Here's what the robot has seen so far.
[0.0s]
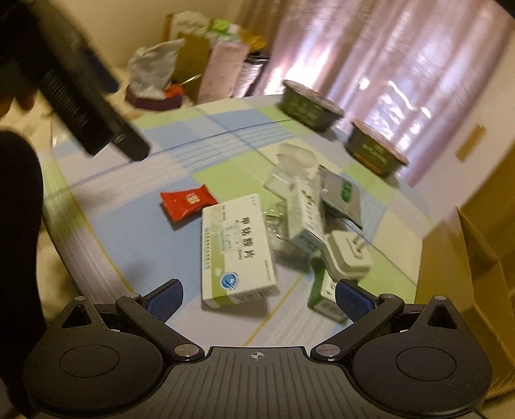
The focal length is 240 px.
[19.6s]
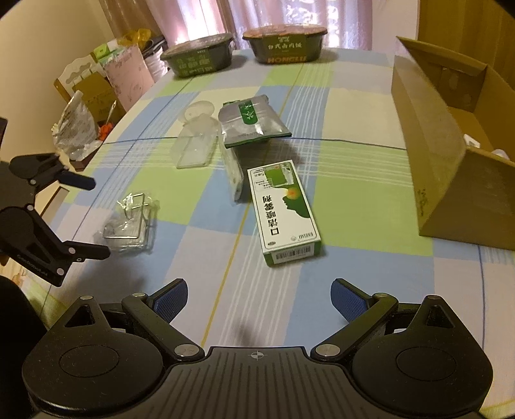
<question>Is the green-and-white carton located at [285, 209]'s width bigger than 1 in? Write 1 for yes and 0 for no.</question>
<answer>1</answer>
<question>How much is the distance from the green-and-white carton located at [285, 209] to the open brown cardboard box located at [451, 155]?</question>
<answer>6.7 in</answer>
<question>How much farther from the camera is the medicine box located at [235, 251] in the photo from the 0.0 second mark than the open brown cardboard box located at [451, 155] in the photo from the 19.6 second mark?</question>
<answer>3.5 in</answer>
